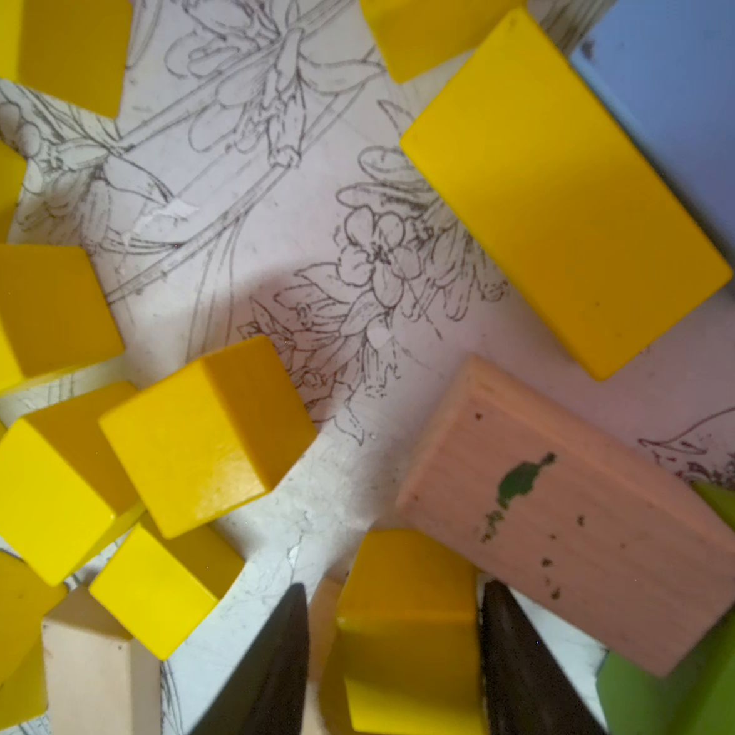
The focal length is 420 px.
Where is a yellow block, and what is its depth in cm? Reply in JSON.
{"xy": [515, 144], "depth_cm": 7.9}
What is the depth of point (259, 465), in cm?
8.7
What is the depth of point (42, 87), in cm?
8.7
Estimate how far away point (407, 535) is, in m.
0.11
